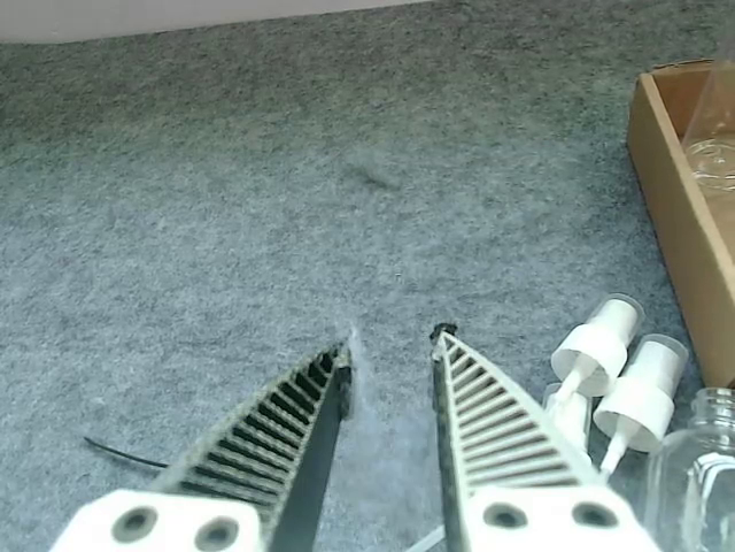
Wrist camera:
Which one is farther, camera-wise: the spot at pixel [571, 260] or the spot at pixel [601, 514]?
the spot at pixel [571, 260]
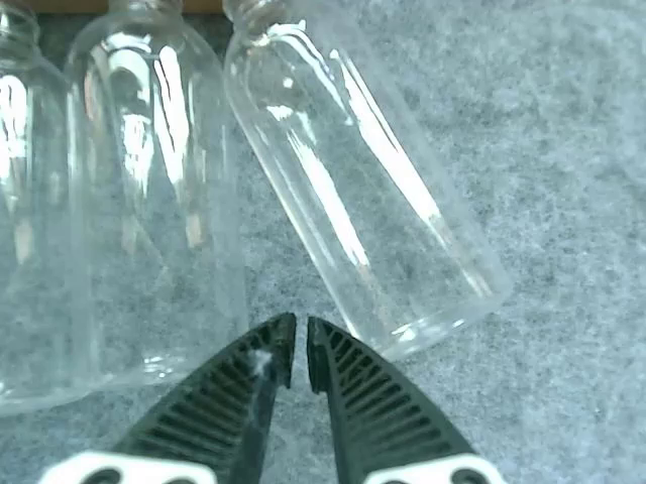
Which one is farther, camera-wise: the spot at pixel [166, 420] or the spot at pixel [558, 183]?
the spot at pixel [558, 183]
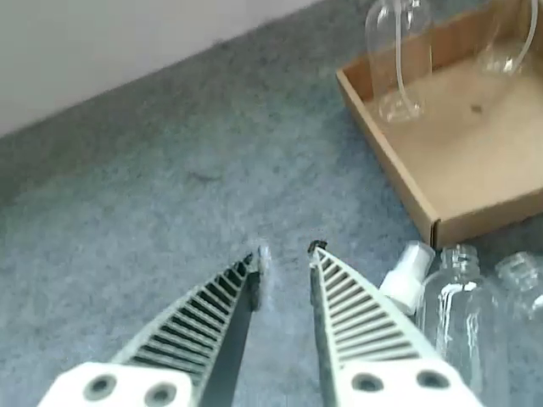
Which one is farther, camera-wise: the spot at pixel [487, 236] or the spot at pixel [126, 337]?
the spot at pixel [126, 337]
